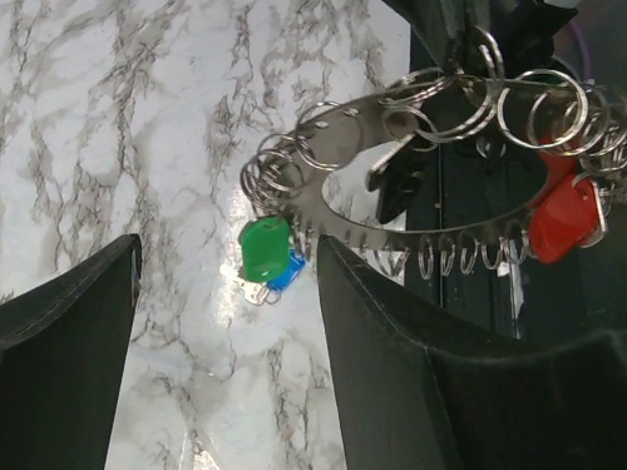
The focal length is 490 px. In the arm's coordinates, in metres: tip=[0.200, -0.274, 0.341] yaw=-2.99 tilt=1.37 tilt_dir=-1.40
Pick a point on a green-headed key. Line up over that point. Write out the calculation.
Green-headed key: pixel (263, 247)
Going straight down, the gripper lands at: (271, 380)
Error right in the picture ≈ 0.008 m
Error up in the picture ≈ 0.020 m
Picture right, in the arm's axes = (cos(yaw), sin(yaw)) = (cos(-2.99), sin(-2.99)) = (-0.989, -0.151)
Picture up, in the arm's axes = (-sin(yaw), cos(yaw)) = (0.151, -0.989)
Move = error right · picture right + error up · picture up = 0.008 · (-0.989, -0.151) + 0.020 · (0.151, -0.989) = (-0.005, -0.021) m
Goal = tip + move = (0.200, -0.274) + (-0.005, -0.021) = (0.195, -0.295) m
Length of the move = √((-0.005)² + (-0.021)²) = 0.022 m
Lined up before moving (within 0.02 m)? 0.022 ≥ 0.02, so no
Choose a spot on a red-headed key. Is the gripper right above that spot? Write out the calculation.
Red-headed key: pixel (564, 219)
Going straight down, the gripper lands at: (271, 380)
Error right in the picture ≈ 0.119 m
Error up in the picture ≈ 0.018 m
Picture right, in the arm's axes = (cos(yaw), sin(yaw)) = (cos(-2.99), sin(-2.99)) = (-0.989, -0.151)
Picture up, in the arm's axes = (-sin(yaw), cos(yaw)) = (0.151, -0.989)
Move = error right · picture right + error up · picture up = 0.119 · (-0.989, -0.151) + 0.018 · (0.151, -0.989) = (-0.115, -0.036) m
Goal = tip + move = (0.200, -0.274) + (-0.115, -0.036) = (0.085, -0.310) m
Length of the move = √((-0.115)² + (-0.036)²) = 0.121 m
Lined up (within 0.02 m)? 0.121 ≥ 0.02, so no
